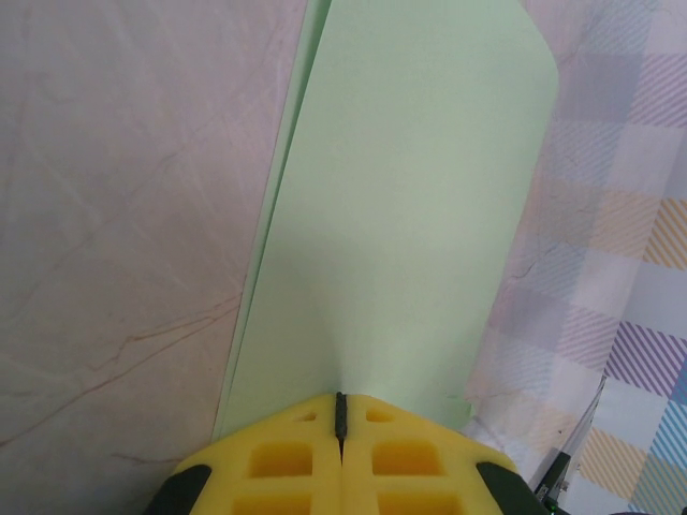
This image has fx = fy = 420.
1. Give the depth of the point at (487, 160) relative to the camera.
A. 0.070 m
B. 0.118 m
B. 0.118 m
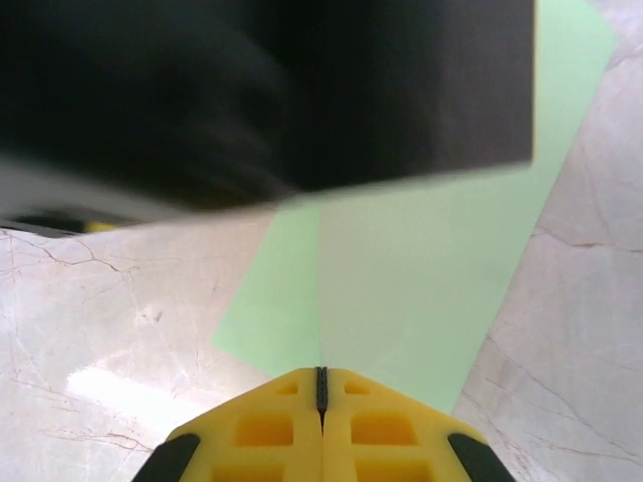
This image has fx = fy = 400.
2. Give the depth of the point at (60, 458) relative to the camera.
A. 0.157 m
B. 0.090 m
A. 0.157 m
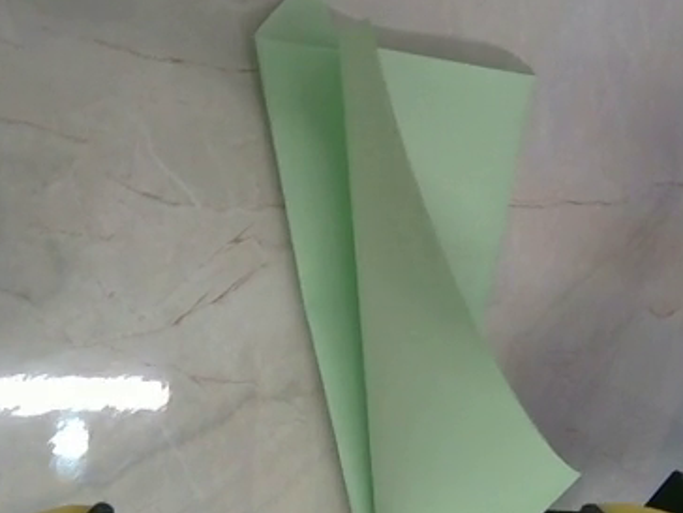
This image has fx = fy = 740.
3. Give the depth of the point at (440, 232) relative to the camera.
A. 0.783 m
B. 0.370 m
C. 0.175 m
C. 0.175 m
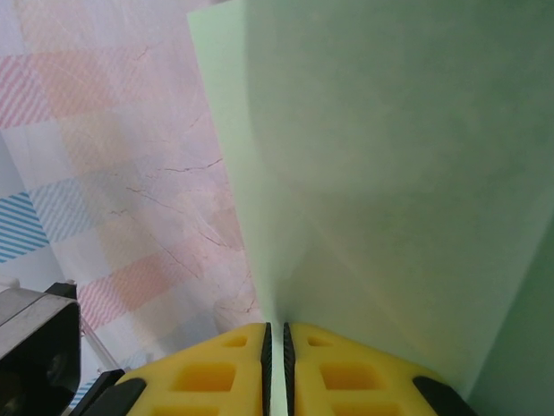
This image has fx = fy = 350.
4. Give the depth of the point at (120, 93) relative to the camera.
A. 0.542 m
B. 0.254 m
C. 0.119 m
C. 0.119 m
